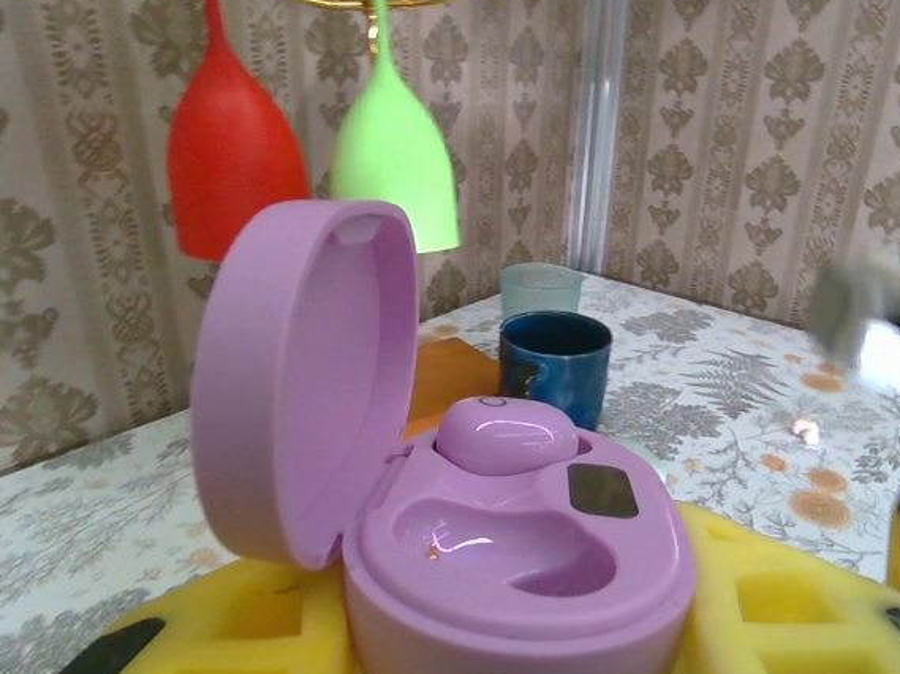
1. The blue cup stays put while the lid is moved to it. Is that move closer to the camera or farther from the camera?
farther
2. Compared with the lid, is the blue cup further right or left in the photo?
right
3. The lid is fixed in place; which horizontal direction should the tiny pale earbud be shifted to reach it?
left
